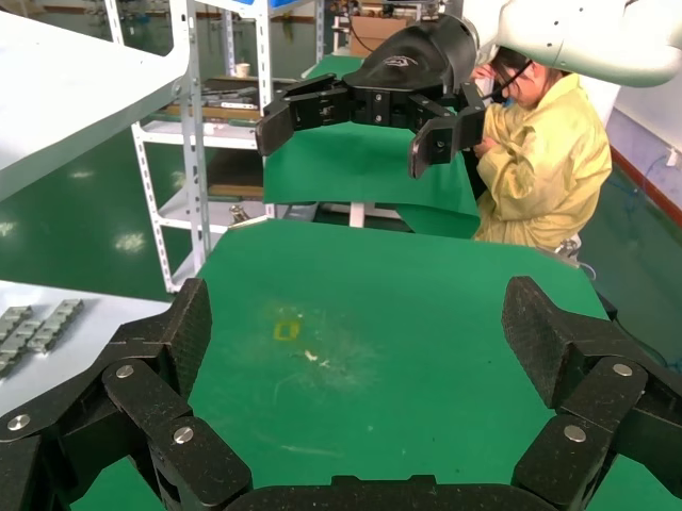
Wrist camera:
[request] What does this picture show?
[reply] A black robot gripper is held open over a green work surface in a workshop, with another robot gripper and a seated person beyond it.
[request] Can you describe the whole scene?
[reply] The view looks past open black gripper fingers onto a green-covered table with a few worn marks on it. Beyond it, a second black gripper on a white robot arm hangs near another green surface, and a person in yellow sits to the right. White metal shelving stands on the left, over a shiny green floor.
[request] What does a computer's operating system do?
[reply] It manages the hardware and runs programs.
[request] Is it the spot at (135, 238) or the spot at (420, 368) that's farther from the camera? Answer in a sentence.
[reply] I'd go with the spot at (135, 238).
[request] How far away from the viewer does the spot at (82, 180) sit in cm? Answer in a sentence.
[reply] That's 290 cm.
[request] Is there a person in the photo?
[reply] Yes, there is.
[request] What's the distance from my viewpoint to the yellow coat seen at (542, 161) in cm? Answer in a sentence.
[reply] It's 145 cm away.
